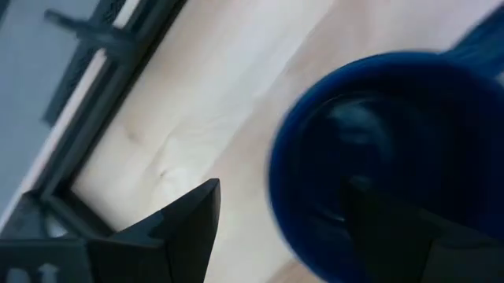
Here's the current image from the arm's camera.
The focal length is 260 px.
Query: How far must the fingertips go to be at the dark blue mug?
Options: 95 mm | 288 mm | 55 mm | 165 mm
Result: 95 mm
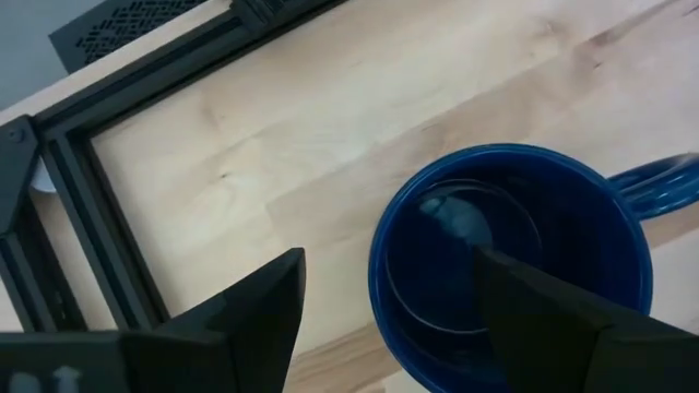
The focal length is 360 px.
Query: How far must the fingertips go to be at the dark blue mug?
Options: 408 mm | 228 mm | 127 mm
Result: 127 mm
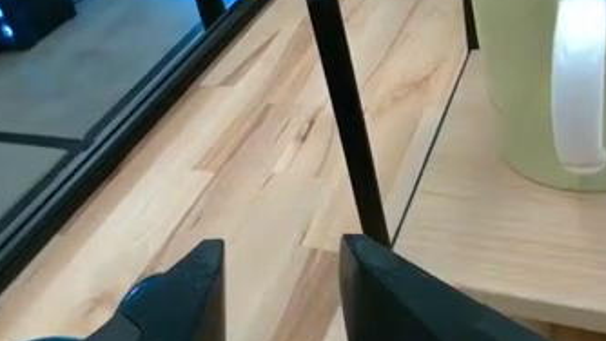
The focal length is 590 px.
Query: How far must the fingertips go to be at the light green mug at (x=596, y=84)?
Options: 86 mm | 141 mm
Result: 141 mm
